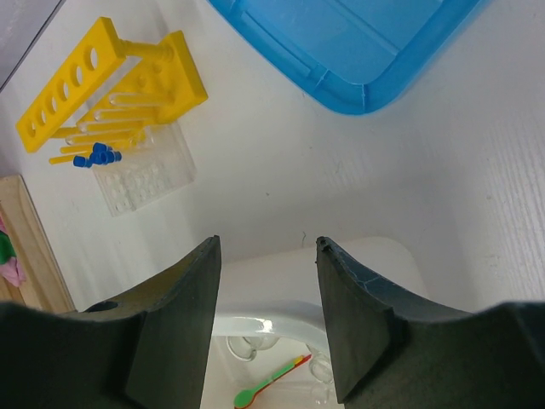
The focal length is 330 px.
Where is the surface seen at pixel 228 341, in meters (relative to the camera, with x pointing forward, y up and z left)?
(0.309, -0.126, 0.041)

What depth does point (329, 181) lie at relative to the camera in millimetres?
308

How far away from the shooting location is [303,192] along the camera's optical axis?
1.065 feet

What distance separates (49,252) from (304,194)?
0.574 m

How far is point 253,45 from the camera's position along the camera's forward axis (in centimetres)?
29.5

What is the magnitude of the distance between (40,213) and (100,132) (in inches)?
15.20

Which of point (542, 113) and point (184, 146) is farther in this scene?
point (184, 146)

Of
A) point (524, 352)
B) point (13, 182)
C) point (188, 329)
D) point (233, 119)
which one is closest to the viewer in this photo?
point (524, 352)

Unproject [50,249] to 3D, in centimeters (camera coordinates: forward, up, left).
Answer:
(64.5, -8.5, 43.4)

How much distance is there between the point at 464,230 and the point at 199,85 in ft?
0.944

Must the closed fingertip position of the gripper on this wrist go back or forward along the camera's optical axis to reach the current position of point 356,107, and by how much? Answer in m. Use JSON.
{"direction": "forward", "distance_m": 0.122}

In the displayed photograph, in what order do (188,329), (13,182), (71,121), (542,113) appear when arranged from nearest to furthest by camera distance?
(188,329) → (542,113) → (71,121) → (13,182)

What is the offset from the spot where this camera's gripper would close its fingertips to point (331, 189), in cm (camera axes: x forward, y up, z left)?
(15.9, 3.2, -5.7)

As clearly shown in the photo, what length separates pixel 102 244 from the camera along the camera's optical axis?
0.540m

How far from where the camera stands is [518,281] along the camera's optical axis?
24.6 centimetres

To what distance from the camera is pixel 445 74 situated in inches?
9.43

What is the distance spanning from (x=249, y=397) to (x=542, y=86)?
432 millimetres

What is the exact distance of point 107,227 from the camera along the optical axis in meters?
0.521

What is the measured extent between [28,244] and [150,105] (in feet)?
1.512

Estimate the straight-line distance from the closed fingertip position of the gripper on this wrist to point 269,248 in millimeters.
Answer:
215

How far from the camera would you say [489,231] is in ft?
0.816

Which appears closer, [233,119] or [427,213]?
[427,213]

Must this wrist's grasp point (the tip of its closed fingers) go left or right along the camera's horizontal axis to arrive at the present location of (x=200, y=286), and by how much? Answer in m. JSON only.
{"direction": "left", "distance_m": 0.021}

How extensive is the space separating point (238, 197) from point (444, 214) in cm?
20.5

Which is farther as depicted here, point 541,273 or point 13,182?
point 13,182

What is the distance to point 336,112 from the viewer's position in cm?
28.8

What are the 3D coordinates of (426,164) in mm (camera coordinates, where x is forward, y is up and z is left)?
(261, 32, -121)
